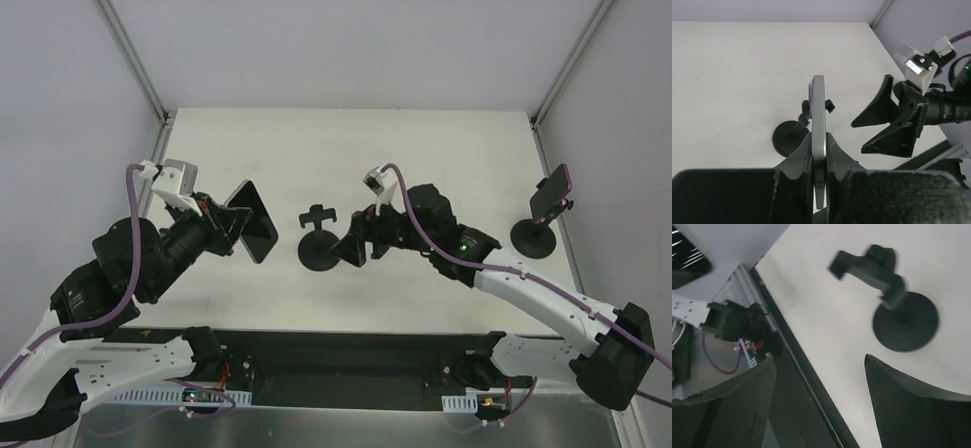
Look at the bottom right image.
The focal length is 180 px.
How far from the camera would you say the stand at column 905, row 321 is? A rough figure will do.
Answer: 32 centimeters.
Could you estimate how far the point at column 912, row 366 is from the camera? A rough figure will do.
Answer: 31 centimeters.
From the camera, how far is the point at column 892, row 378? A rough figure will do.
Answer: 9 centimeters.
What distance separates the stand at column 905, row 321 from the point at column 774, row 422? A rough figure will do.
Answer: 36 centimeters.
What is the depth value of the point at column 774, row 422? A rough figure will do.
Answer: 42 centimeters.
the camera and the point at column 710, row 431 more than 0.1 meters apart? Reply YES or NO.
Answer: NO.
